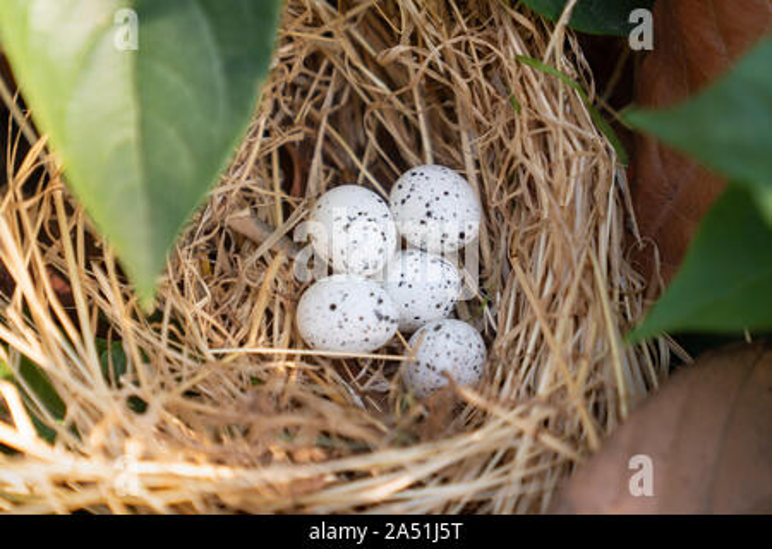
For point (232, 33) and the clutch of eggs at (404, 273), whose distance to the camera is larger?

the clutch of eggs at (404, 273)

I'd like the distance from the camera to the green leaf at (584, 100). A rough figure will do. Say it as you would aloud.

eighteen centimetres

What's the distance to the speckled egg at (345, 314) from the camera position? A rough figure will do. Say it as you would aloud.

eighteen centimetres

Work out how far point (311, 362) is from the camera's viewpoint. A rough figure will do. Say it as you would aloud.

nineteen centimetres

